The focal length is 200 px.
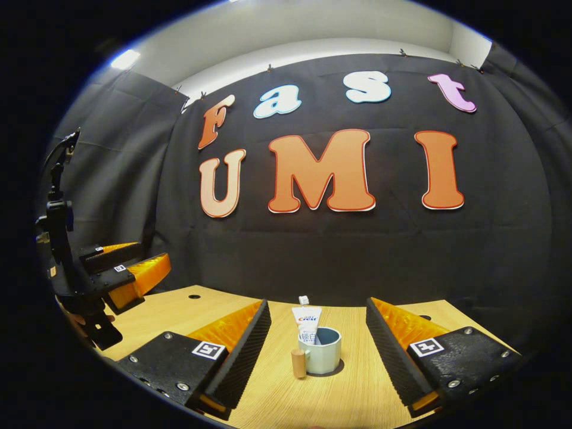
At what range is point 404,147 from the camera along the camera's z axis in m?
0.492

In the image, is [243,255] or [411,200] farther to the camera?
[243,255]

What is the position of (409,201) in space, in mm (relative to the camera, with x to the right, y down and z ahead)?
(370, -50, 492)

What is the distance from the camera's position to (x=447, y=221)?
1.419ft

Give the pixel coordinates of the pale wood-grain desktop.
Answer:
(319, 404)

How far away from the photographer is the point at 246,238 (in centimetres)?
74.7

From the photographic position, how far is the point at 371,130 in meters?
0.541

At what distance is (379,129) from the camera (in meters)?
0.528

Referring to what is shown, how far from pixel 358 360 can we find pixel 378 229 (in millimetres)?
428

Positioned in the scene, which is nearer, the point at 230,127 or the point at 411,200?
the point at 411,200

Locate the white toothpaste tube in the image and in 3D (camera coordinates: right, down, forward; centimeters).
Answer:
(306, 324), at (2.7, 20.5, 26.5)

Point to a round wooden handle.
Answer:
(298, 364)

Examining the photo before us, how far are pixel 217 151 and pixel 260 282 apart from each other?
704 mm

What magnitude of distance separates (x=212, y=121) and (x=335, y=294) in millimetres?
1112

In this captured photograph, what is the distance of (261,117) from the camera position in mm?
744

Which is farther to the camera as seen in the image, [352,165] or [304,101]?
[304,101]

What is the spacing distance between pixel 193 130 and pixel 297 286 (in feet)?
3.639

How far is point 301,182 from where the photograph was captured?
0.646 metres

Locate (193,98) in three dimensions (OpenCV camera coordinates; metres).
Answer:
(-0.739, -0.978, 1.043)

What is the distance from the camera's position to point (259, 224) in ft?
2.365
